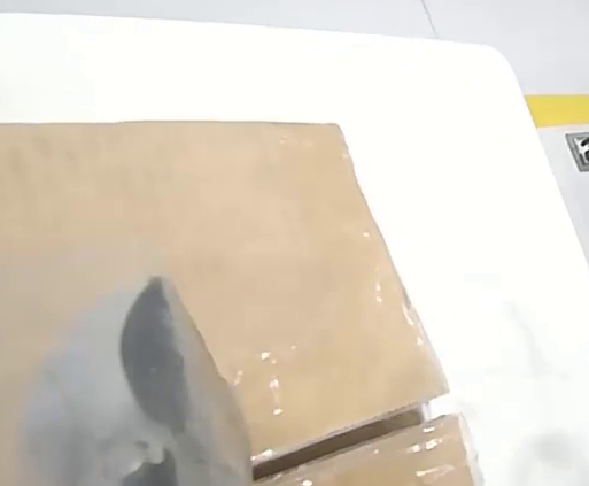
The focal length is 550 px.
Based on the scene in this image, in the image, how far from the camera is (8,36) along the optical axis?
385mm

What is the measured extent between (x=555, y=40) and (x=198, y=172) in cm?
171.5

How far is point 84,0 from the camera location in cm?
112.3

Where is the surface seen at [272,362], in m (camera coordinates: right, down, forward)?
(-0.007, 0.039, 0.184)

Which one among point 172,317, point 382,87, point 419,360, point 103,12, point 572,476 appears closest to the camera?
point 172,317

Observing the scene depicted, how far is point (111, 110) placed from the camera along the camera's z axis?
0.383m

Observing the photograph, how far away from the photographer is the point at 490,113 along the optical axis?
1.621 feet

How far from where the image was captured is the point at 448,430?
18.7 cm

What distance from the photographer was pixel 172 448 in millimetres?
87

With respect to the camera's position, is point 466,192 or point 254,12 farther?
point 254,12

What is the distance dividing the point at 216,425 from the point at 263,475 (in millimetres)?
78

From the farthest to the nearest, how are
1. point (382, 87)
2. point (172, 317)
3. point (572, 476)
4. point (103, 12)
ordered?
point (103, 12), point (382, 87), point (572, 476), point (172, 317)

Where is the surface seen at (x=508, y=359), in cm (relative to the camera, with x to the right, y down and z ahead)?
(16.5, 9.1, 40.6)

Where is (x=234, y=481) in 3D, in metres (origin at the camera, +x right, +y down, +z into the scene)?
(-0.011, 0.043, 0.101)

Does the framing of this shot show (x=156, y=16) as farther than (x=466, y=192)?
Yes

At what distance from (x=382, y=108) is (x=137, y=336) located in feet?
1.279

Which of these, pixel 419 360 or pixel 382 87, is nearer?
pixel 419 360

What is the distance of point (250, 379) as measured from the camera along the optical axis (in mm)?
180

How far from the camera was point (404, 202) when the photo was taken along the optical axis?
1.399 feet

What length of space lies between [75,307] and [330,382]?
0.255 feet

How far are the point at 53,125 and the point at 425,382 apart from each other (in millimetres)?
144

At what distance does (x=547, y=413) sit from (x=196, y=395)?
38.2cm

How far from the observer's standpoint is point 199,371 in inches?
4.31
